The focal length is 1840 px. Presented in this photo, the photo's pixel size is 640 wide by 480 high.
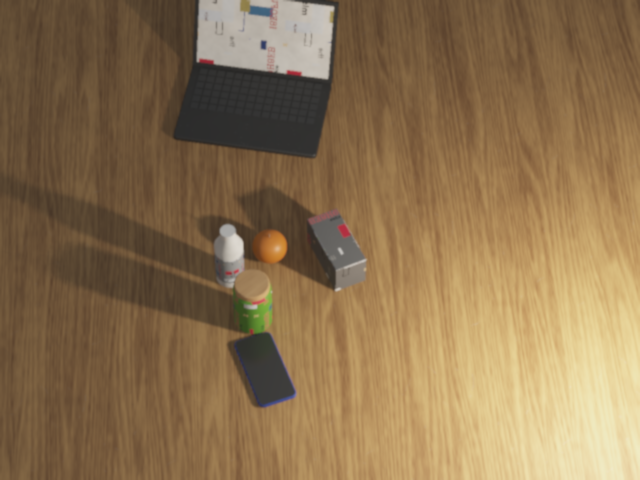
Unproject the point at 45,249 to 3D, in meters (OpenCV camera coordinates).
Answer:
(-0.546, 0.019, 3.663)

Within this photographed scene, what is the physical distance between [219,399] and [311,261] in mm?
361

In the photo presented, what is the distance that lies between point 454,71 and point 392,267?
532 mm

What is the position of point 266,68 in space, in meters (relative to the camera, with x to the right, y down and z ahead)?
(-0.114, -0.364, 3.910)

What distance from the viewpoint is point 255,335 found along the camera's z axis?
3.537 m

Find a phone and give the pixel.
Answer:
(265, 369)

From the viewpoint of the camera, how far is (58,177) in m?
3.769

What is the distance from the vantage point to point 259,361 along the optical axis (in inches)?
137.87

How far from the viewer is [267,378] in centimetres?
348.0

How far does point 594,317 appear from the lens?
3574 mm

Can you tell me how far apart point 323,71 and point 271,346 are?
0.679 metres

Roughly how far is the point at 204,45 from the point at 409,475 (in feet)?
3.541

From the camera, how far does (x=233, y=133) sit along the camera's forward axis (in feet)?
12.543

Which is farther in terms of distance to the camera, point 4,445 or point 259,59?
point 259,59

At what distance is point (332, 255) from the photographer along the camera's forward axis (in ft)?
11.710

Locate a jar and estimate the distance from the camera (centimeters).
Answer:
[252, 301], 345.6 centimeters

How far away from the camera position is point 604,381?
3.489m

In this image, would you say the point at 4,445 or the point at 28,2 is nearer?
the point at 4,445

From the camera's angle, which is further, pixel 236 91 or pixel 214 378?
pixel 236 91
